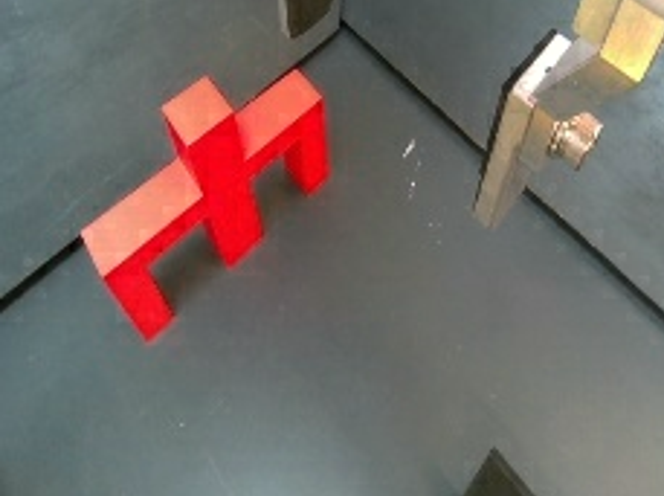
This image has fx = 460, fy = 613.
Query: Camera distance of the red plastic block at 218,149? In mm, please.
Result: 263
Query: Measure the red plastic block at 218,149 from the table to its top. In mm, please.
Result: 100
